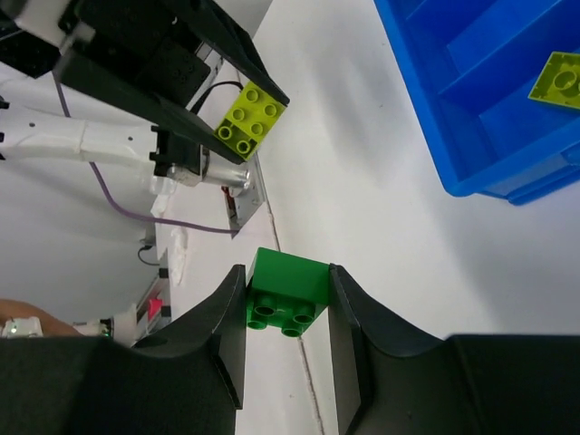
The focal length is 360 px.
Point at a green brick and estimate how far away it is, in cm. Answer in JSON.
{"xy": [287, 283], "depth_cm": 14.0}
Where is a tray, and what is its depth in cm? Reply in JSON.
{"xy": [453, 109], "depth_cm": 27.0}
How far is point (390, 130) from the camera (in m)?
0.384
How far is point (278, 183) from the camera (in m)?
0.560
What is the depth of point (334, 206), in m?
0.444
